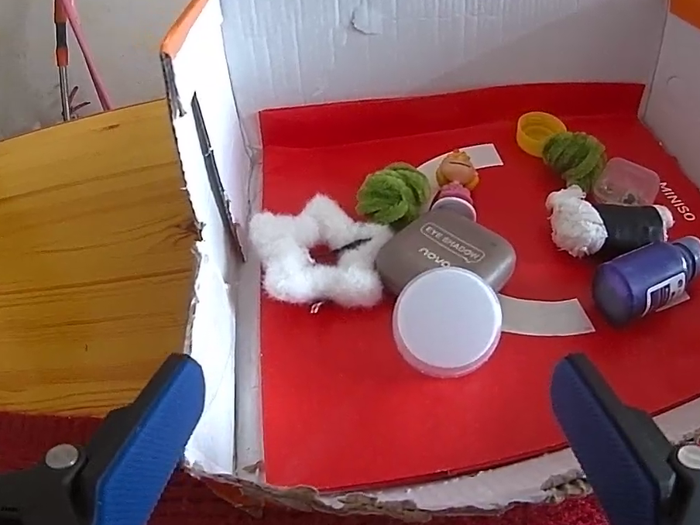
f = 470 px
From the viewpoint of someone standing in front of the camera but facing toward the lens, on which side, left or right, does the green pom-pom near (395,193) sit relative to the yellow cap near (532,126)?
Answer: right
In the image, which direction should the green pom-pom near (395,193) be nudged to increase its distance from the yellow cap near (532,126), left or right?
Answer: left
